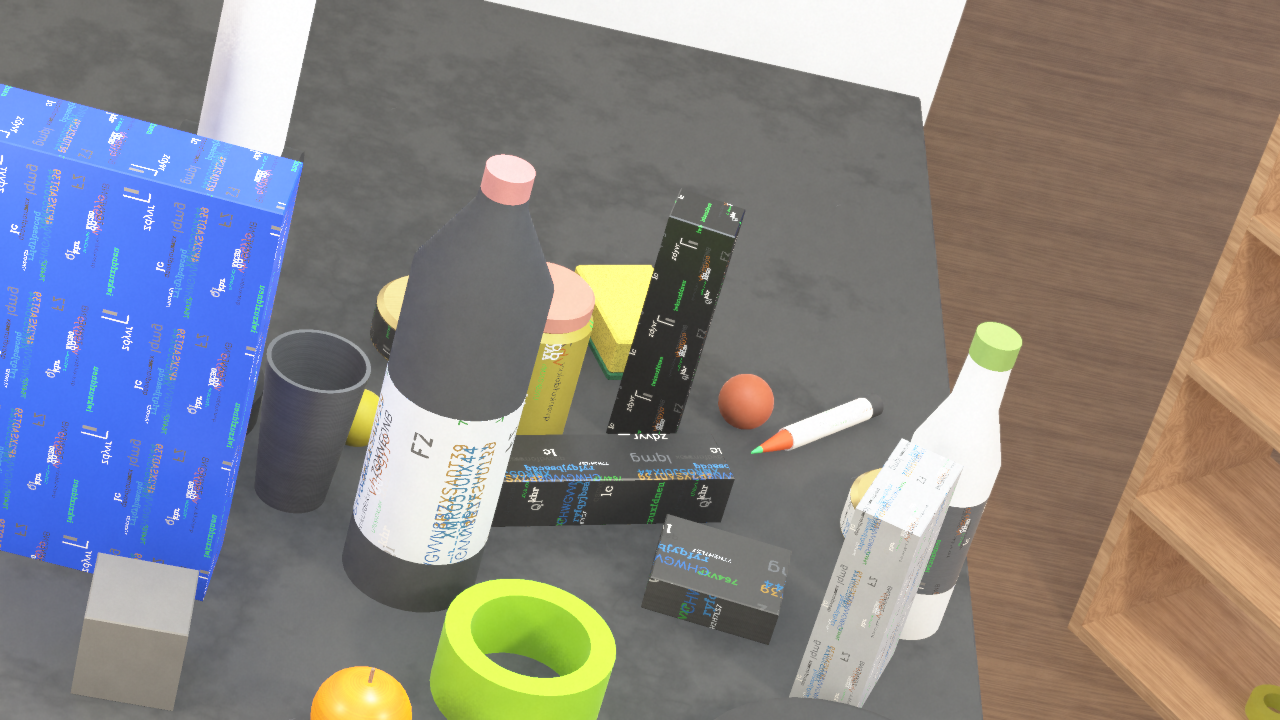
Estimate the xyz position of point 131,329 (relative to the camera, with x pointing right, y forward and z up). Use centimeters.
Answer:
(-29.9, 187.3, 1.8)

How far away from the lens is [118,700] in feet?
6.203

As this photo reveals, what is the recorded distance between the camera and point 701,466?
84.85 inches

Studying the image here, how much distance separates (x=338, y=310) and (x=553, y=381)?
0.727 feet

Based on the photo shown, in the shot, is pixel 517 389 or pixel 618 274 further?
pixel 618 274

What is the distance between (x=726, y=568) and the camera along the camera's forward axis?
2092 millimetres

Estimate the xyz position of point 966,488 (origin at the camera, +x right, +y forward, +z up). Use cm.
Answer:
(21.0, 204.9, -8.3)

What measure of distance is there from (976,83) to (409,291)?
248.7 centimetres

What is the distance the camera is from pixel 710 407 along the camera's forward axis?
2285 mm

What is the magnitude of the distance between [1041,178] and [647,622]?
2175 millimetres

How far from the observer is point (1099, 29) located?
4533 mm

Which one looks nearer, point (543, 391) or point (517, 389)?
point (517, 389)

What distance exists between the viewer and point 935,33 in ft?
8.854

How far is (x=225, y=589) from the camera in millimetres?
1998

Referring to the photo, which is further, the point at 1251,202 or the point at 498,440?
the point at 1251,202

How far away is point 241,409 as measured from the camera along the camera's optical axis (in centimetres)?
189.7

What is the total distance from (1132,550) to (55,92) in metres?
1.380
